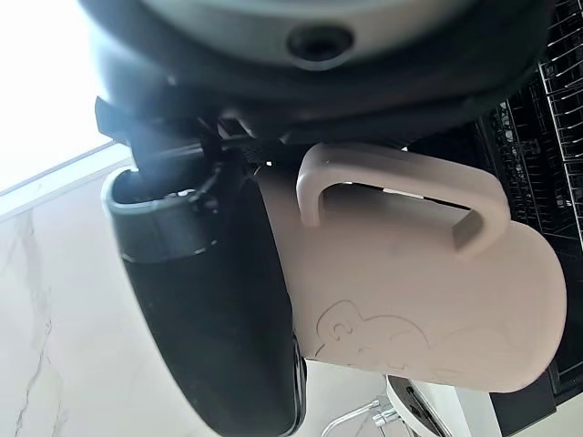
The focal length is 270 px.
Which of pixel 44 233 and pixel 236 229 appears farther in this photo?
pixel 44 233

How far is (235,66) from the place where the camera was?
0.149 feet

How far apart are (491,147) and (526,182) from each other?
6.4 cm

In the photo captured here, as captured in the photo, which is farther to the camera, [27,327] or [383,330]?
[27,327]

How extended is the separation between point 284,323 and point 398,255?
44 mm

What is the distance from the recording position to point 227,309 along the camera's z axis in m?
0.062

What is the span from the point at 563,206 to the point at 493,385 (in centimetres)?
35.3

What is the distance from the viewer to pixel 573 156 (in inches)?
12.47

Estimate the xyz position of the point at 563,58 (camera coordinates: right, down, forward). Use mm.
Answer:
(298, -187, 293)

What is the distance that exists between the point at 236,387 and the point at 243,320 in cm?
1.9

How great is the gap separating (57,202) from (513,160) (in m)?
1.007

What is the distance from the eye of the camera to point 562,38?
0.944ft

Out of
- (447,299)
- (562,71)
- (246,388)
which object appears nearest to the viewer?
(246,388)

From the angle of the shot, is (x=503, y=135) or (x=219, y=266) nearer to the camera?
(x=219, y=266)

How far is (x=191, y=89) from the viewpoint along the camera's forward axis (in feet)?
0.158

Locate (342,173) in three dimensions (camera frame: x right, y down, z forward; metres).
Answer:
(0.014, -0.015, 0.074)

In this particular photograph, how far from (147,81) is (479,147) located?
350 millimetres

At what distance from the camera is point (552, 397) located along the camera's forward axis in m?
0.368

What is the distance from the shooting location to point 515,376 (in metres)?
0.098

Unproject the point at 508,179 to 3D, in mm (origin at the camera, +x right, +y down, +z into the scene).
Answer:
(248, -56, 313)

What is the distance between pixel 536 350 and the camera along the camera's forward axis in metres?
0.095

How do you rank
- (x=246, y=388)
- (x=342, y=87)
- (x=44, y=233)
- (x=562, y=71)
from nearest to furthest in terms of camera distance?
(x=342, y=87) → (x=246, y=388) → (x=562, y=71) → (x=44, y=233)

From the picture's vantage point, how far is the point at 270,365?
0.233ft
